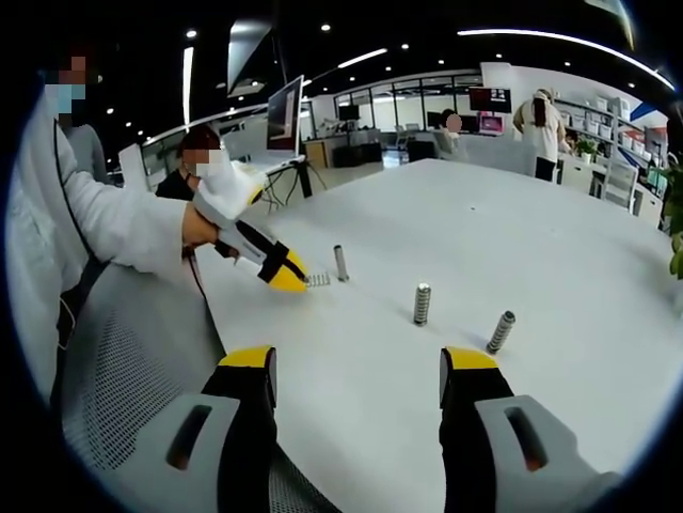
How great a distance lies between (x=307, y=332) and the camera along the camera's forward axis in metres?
0.26

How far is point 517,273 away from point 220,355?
1.517 feet

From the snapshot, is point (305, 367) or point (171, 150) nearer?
point (305, 367)

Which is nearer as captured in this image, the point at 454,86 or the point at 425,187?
the point at 425,187

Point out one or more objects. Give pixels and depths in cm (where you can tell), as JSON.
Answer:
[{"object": "grey mesh chair", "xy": [138, 364]}, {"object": "loose spring", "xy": [316, 281], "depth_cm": 35.1}]

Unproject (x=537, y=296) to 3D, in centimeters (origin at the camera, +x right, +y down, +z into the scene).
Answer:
(27.1, 6.2, 23.8)

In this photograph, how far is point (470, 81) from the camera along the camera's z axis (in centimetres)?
356.6

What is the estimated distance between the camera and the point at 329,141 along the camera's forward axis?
192.38 inches

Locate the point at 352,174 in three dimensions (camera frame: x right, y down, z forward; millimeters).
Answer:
(70, -1598, 4415)

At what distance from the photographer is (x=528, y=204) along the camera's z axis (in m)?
0.51

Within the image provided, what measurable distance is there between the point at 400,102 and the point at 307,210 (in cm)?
588.2

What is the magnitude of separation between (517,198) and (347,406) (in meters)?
0.72

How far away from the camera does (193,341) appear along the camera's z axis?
23.5 centimetres

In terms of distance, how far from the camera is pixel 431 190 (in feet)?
2.16

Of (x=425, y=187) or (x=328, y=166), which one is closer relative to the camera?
(x=425, y=187)

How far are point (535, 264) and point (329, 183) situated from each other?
403.1cm

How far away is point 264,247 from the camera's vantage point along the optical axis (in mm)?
293

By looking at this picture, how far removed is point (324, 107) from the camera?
5273 mm
